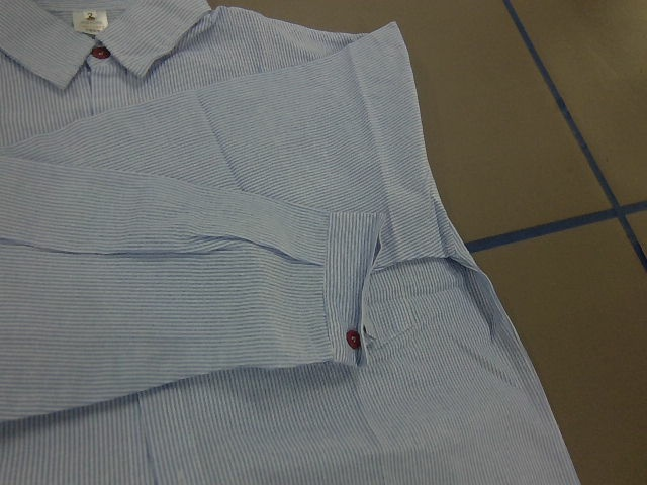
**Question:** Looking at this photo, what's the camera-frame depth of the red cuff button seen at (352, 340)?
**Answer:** 12.9 inches

